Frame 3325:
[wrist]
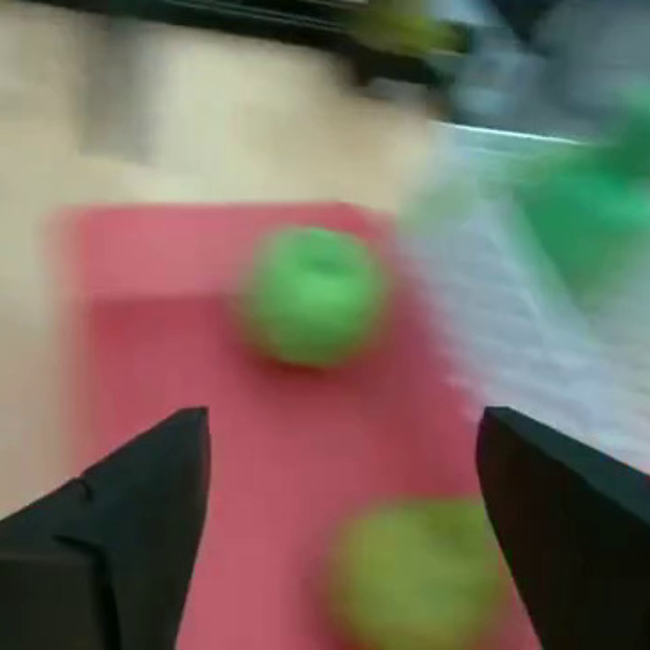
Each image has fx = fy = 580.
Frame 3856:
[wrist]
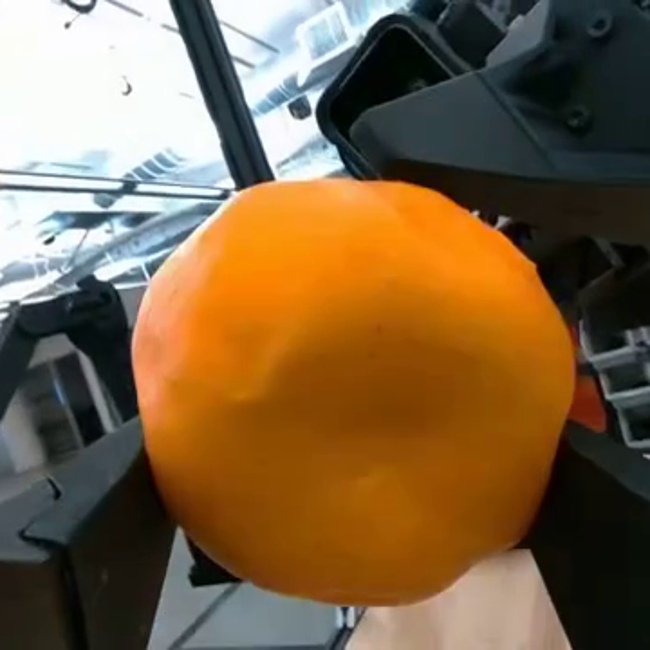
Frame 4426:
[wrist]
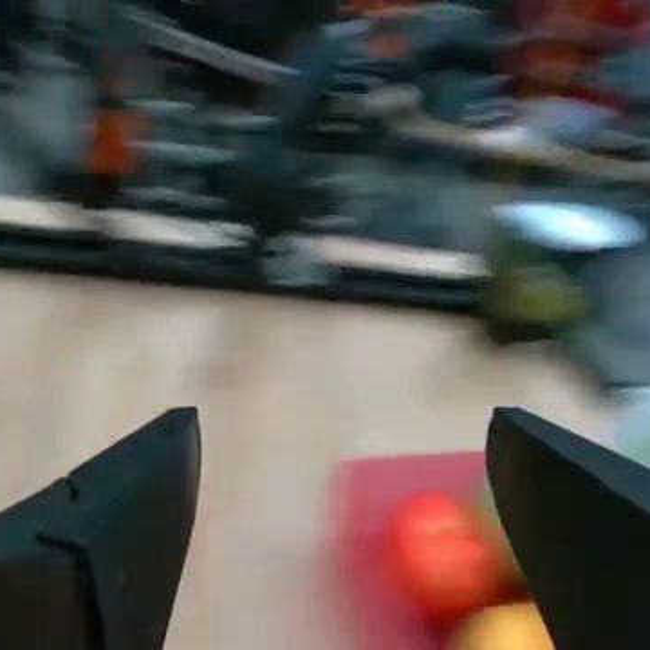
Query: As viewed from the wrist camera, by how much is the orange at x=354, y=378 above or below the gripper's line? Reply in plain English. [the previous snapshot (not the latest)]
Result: In the gripper frame, the orange at x=354, y=378's up/down displacement from the approach line is 2.5 centimeters up.
